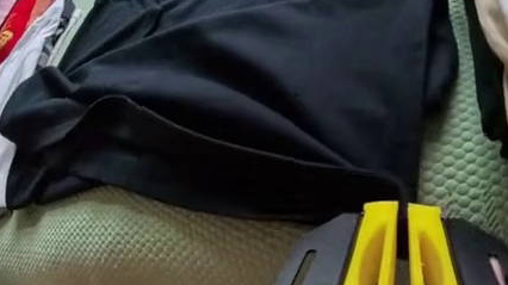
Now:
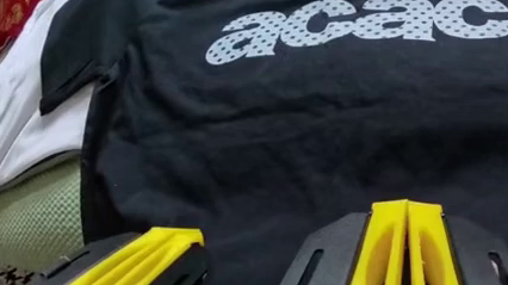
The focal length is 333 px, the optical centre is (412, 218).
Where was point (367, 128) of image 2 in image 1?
[123, 196]
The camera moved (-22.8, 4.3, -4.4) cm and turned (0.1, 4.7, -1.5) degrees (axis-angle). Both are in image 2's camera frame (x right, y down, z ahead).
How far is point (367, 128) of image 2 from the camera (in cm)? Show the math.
In image 1: (123, 196)
Lens distortion: too large to triangulate
Estimated depth ~ 24.4 cm
